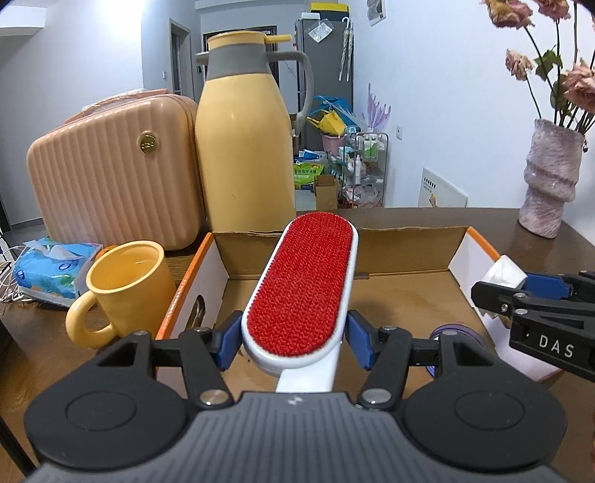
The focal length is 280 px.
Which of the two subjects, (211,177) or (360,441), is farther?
(211,177)

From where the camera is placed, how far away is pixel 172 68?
259.7 cm

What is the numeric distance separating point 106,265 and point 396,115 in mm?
1859

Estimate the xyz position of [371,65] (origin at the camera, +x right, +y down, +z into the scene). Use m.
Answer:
(0.624, -1.514, 1.881)

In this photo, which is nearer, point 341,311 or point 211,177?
point 341,311

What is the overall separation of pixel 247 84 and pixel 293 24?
446.0 cm

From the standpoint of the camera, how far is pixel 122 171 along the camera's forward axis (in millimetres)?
318

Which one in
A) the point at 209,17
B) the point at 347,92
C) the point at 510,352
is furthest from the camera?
the point at 209,17

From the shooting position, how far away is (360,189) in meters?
2.032

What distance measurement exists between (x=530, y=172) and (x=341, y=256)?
0.541 meters

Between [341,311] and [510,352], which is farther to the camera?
[510,352]

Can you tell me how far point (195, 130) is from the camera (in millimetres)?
334

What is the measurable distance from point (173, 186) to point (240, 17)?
15.074 ft

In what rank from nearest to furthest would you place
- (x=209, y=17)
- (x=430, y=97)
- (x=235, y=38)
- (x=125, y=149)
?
(x=235, y=38) < (x=125, y=149) < (x=430, y=97) < (x=209, y=17)

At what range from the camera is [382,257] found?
0.334m

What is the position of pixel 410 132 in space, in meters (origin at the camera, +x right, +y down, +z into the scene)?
(0.689, -0.699, 1.473)

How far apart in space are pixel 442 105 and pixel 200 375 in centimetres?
144.8

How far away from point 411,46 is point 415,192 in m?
0.897

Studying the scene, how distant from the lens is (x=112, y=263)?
10.88 inches

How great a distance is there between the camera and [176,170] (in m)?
0.333

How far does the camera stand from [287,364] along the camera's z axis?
11.1cm

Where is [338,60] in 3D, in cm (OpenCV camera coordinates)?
(42.4, -190.1, 232.5)

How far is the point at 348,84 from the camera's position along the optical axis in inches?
97.29
